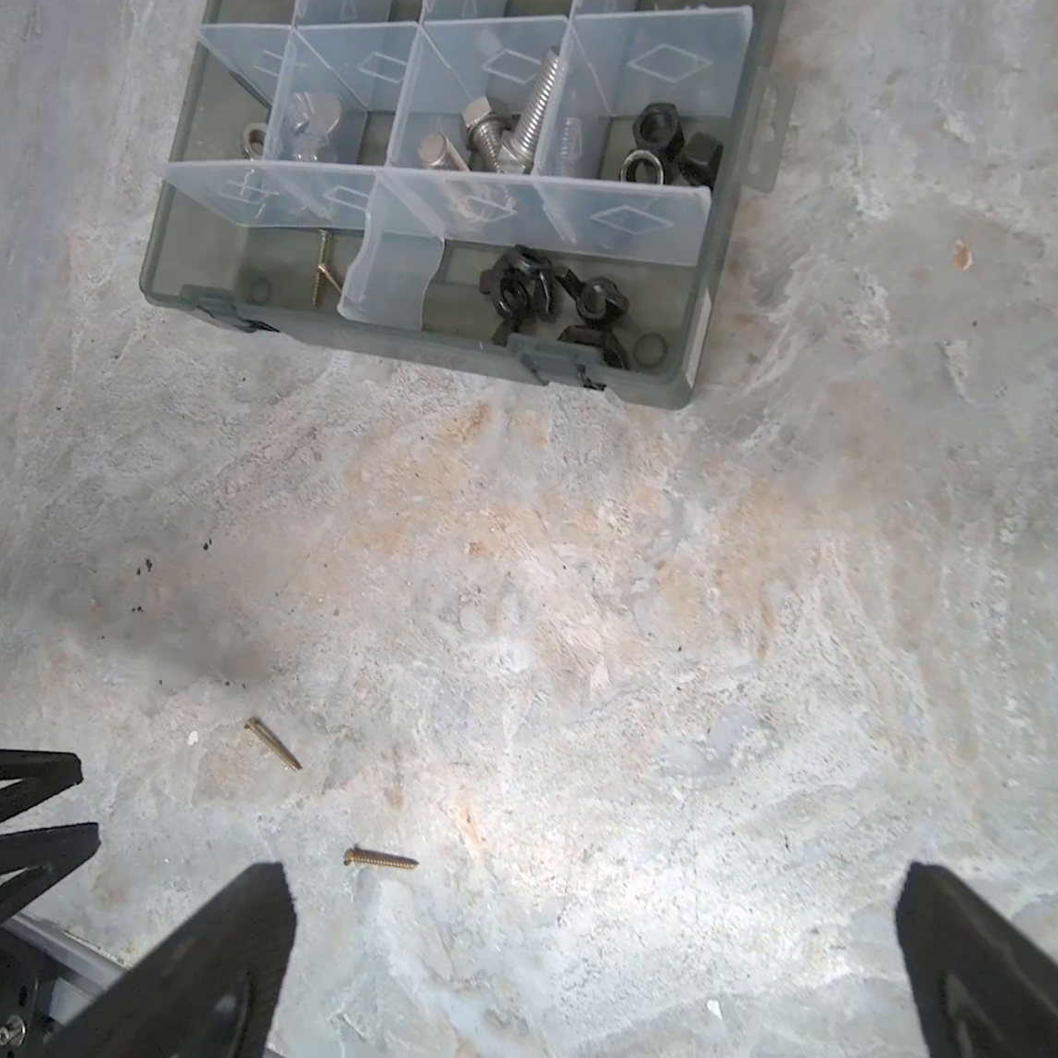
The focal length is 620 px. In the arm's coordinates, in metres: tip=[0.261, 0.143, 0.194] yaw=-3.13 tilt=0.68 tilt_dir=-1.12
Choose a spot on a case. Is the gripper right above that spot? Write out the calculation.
Case: at (424, 346)
Spot straight below the gripper: (725, 731)
Error right in the image ≈ -0.124 m
Error up in the image ≈ 0.159 m
Image right, in the arm's axes = (cos(yaw), sin(yaw)) = (cos(-3.13), sin(-3.13)) = (-1.000, -0.012)
Image up, in the arm's axes = (-sin(yaw), cos(yaw)) = (0.012, -1.000)
Move = error right × image right + error up × image up = -0.124 × (-1.000, -0.012) + 0.159 × (0.012, -1.000) = (0.126, -0.158) m
Target = tip + move = (0.261, 0.143) + (0.126, -0.158) = (0.387, -0.015) m
Length of the move = √(0.126² + (-0.158)²) = 0.202 m
Lined up (within 0.02 m)? 0.202 ≥ 0.02, so no
